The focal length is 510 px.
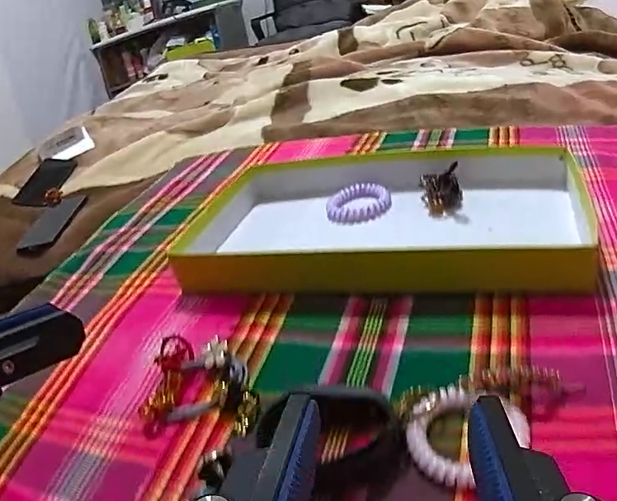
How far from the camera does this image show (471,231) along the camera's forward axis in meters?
0.340

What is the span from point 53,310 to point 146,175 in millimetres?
675

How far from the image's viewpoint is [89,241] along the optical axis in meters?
0.489

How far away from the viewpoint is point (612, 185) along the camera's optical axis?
356mm

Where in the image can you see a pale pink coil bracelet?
(448, 440)

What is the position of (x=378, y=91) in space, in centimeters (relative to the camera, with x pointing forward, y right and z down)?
(88.6, 12.0, -29.1)

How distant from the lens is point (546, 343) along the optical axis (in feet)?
0.777

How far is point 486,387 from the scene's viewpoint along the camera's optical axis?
0.222 m

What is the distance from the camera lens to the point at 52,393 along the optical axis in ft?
0.979

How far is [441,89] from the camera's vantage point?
0.823 metres

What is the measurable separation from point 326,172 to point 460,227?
14.0 cm

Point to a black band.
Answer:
(349, 432)

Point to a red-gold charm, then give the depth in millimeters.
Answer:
(176, 353), 279 millimeters

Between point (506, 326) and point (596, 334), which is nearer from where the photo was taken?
point (596, 334)

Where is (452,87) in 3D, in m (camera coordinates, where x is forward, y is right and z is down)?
(0.822, 0.240, -0.285)

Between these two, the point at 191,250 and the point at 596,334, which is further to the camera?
the point at 191,250

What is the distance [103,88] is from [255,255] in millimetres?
2560

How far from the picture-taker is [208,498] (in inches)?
3.13

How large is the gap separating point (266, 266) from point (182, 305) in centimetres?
7.4

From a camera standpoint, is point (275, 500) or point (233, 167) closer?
point (275, 500)
